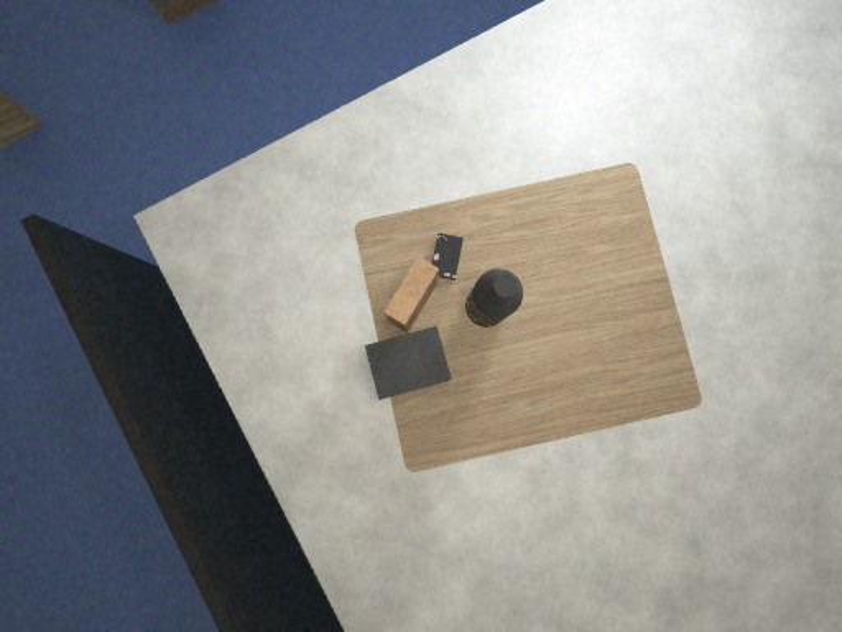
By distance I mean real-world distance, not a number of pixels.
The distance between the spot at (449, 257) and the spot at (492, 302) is 17.8 cm.
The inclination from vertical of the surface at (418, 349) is 90 degrees.
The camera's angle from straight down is 6 degrees.
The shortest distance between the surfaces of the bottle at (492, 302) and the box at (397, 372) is 5.6 cm.
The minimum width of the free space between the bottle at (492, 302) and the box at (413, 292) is 5.3 cm.
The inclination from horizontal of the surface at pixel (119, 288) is 90 degrees.
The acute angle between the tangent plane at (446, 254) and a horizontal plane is 0 degrees.
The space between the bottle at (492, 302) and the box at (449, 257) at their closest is 3.2 cm.
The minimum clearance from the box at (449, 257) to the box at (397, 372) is 8.3 cm.
